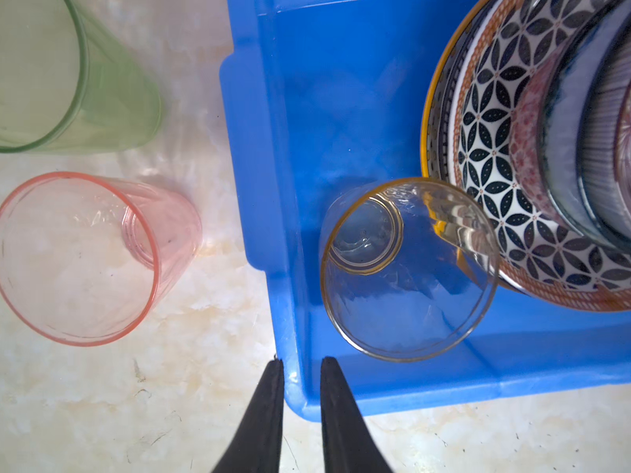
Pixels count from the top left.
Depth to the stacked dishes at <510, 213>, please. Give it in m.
About 0.193 meters
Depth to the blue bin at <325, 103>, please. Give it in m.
About 0.198 meters
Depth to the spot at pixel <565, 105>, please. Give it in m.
About 0.116 meters
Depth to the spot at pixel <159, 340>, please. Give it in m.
About 0.230 meters
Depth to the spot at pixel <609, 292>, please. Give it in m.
About 0.181 meters
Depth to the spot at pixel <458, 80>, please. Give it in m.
About 0.149 meters
